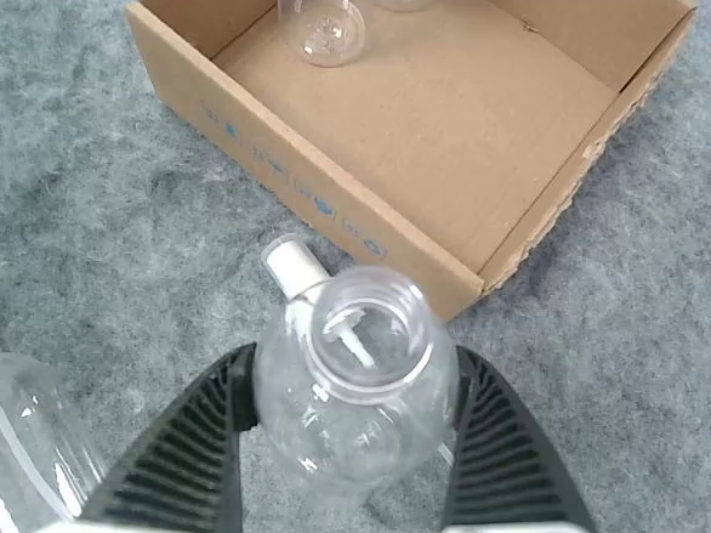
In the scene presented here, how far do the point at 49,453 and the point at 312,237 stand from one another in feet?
0.40

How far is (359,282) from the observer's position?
0.13 m

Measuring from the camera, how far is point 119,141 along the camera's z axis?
23.1cm

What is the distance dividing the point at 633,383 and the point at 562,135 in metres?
0.11

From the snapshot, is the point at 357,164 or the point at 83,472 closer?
the point at 83,472

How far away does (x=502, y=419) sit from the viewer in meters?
0.10

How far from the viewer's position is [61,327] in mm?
205

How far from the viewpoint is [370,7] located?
10.36 inches

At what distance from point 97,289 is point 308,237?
0.08 m

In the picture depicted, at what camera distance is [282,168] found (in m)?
0.19

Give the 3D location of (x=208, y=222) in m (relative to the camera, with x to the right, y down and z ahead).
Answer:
(-0.059, -0.018, 0.222)

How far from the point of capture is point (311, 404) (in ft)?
0.39

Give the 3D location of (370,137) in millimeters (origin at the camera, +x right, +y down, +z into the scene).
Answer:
(7, -56, 240)

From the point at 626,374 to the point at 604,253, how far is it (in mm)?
52

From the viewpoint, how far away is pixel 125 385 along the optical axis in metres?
0.20

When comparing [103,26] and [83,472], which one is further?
[103,26]

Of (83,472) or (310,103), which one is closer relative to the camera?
(83,472)

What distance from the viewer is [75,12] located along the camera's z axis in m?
0.25

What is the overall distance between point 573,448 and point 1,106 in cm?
26.9

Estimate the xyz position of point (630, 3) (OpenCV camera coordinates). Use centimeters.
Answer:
(11.4, -10.9, 22.7)

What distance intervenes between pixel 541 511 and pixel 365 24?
234 millimetres
